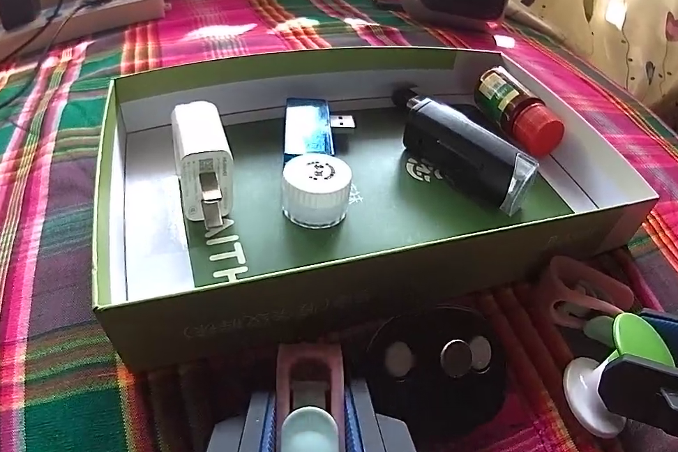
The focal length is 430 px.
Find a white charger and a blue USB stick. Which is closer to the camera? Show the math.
White charger: pixel (203, 159), depth ≈ 14.8 cm
Blue USB stick: pixel (307, 131), depth ≈ 18.8 cm
Comparison: 14.8 < 18.8
Closer: white charger
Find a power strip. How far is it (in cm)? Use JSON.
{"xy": [141, 2], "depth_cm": 33.1}
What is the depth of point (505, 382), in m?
0.13
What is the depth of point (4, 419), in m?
0.11
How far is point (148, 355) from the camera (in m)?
0.12
